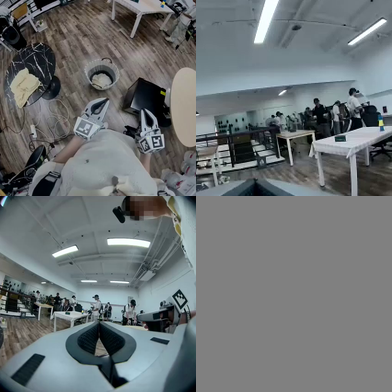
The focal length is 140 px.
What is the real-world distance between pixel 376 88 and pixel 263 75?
434.0 centimetres

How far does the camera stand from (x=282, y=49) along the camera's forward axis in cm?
474.1

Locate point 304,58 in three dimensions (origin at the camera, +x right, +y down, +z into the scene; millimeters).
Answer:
(390, -1417, 5041)

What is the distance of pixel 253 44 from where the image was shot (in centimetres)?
428.9

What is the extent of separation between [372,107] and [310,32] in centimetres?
292.4

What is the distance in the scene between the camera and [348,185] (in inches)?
81.83

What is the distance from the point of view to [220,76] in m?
3.610

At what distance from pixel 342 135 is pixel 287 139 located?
6.198 feet

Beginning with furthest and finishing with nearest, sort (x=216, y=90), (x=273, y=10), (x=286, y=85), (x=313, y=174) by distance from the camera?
1. (x=286, y=85)
2. (x=216, y=90)
3. (x=313, y=174)
4. (x=273, y=10)

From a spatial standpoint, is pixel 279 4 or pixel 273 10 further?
pixel 279 4

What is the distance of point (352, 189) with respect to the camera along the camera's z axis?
155.5cm

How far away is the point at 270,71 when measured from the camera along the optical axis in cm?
434.3

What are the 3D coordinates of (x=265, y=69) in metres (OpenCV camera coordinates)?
(-0.872, -0.914, 4.288)

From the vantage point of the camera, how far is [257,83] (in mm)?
4064

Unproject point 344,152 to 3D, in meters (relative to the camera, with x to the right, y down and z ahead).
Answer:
(0.641, 0.643, 1.646)

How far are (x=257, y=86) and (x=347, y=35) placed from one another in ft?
11.961

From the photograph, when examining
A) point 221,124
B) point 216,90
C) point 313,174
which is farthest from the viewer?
point 221,124

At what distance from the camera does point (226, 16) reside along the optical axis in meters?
2.892

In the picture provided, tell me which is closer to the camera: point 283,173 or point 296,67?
point 283,173

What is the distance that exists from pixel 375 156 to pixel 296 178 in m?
1.943

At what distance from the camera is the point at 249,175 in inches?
117.84

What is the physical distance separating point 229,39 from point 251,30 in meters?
0.755
